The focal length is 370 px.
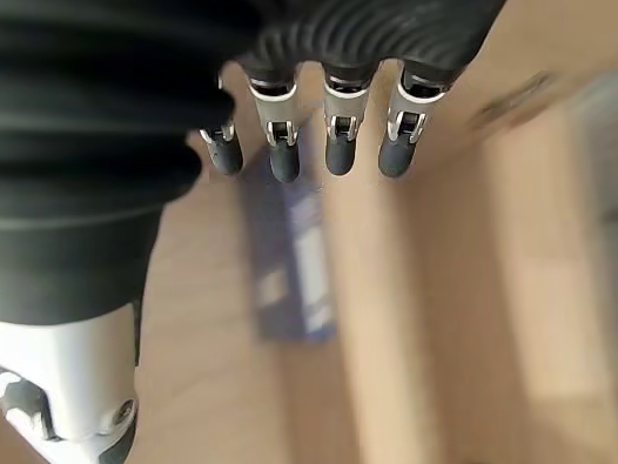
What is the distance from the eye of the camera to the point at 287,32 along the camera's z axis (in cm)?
7.2

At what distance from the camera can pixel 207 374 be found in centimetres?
58.0

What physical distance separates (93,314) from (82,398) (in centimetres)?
1.8

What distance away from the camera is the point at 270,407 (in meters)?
0.638

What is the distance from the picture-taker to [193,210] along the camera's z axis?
649 millimetres

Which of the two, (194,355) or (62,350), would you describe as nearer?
(62,350)

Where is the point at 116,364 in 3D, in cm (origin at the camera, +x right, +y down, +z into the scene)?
(-3.7, 2.6, 6.6)

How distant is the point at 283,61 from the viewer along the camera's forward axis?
0.274ft

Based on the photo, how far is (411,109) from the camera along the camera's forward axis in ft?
0.483

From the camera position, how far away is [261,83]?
4.30 inches

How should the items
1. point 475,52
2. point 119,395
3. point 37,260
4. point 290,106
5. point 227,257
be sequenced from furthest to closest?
point 227,257 > point 290,106 > point 475,52 > point 119,395 > point 37,260

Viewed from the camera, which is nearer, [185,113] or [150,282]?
[185,113]

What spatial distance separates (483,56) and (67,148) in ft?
1.804

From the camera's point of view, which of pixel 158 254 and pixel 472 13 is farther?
pixel 158 254

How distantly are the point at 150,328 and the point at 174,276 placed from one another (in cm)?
9.4

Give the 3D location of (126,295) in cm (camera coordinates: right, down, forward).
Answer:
(-3.3, 1.1, 6.3)

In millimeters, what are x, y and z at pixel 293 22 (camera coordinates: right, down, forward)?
(-3, -37, 69)

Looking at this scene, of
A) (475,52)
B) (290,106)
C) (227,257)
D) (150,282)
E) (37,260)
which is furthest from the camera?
(227,257)

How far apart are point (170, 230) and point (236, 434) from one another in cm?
35.8

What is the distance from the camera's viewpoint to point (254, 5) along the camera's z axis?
0.057 m

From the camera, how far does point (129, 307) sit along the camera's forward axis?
65 mm

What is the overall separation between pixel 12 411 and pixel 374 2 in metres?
0.095

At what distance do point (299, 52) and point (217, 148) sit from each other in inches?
3.45
